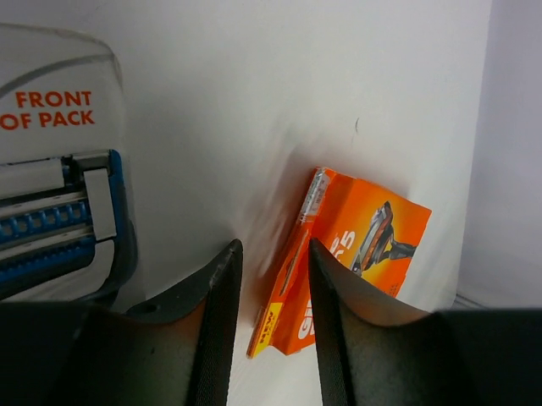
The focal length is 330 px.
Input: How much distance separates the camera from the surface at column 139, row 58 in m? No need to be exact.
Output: Its depth is about 0.10 m.
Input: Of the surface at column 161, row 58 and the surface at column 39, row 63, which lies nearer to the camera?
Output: Pretty sure it's the surface at column 39, row 63.
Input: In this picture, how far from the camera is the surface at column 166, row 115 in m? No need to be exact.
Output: Approximately 0.11 m.
